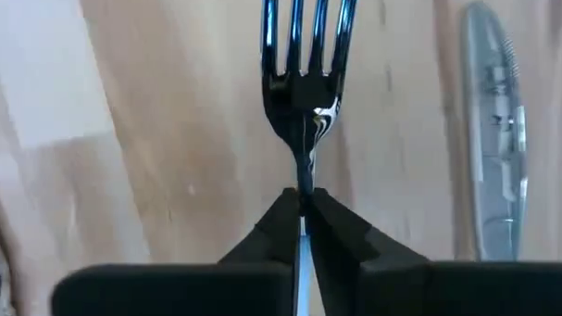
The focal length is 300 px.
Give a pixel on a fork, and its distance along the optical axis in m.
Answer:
(305, 91), 0.101 m

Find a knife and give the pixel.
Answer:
[495, 127]

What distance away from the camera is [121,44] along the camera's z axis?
0.370 feet

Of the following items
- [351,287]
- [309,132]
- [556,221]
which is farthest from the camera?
[556,221]

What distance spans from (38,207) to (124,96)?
0.204ft

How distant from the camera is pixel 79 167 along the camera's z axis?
0.121 metres

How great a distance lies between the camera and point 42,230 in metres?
0.126

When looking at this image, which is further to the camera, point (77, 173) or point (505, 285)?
point (77, 173)

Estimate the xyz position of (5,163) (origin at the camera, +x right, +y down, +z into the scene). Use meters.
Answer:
(-0.116, 0.002, 0.121)

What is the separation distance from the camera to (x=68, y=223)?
0.125 m

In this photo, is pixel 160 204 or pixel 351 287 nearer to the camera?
pixel 351 287

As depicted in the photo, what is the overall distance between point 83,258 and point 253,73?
4.25 inches

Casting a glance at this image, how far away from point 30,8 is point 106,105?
4.5 cm

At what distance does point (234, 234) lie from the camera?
126mm

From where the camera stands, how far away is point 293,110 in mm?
101

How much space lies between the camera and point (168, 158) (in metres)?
0.119

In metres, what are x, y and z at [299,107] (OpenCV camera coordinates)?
(0.006, -0.017, 0.101)

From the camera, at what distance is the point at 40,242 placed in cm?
12.7

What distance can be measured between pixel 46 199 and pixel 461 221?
7.61 inches
